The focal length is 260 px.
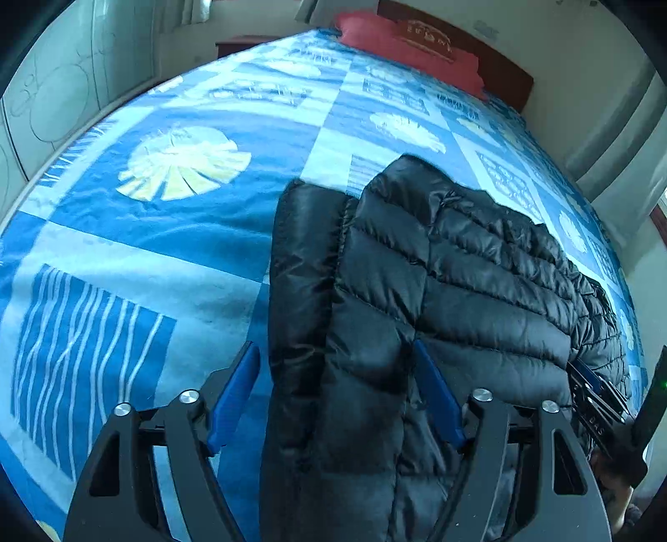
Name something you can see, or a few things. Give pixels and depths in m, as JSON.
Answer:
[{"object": "blue patterned bedspread", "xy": [124, 249], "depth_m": 0.135}, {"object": "black puffer jacket", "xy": [417, 292], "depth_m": 0.130}]

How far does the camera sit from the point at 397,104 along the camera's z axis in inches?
16.41

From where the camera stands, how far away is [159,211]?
0.158m

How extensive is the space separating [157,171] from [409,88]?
68.0cm

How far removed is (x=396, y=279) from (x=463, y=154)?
384 mm

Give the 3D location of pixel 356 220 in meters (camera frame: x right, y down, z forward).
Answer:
(0.012, -0.033, 0.143)

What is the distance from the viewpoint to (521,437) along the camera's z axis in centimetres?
5.4

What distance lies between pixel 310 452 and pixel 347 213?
131 millimetres

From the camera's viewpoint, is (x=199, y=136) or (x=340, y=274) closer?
(x=340, y=274)

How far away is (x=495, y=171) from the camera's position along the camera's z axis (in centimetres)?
38.6

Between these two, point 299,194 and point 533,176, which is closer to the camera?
point 299,194

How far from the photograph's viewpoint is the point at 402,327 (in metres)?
0.119

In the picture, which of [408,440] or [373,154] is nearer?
[408,440]

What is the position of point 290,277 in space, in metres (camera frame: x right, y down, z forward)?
(-0.022, 0.000, 0.123)

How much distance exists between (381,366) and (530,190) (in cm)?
57.7

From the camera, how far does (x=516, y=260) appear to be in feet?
0.551

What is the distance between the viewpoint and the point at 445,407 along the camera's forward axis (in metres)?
0.072

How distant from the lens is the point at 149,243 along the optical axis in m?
0.143
